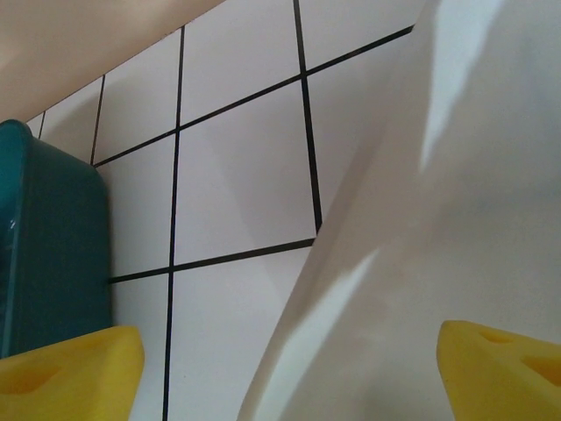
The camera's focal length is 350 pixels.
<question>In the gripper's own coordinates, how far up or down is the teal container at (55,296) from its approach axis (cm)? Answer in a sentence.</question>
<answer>Go 5.4 centimeters down.</answer>
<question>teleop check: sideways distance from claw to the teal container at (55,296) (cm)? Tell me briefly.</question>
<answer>About 12.7 centimeters left, I think.</answer>
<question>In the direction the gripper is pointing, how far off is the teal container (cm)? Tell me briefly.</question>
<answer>Around 8.2 centimeters to go.</answer>
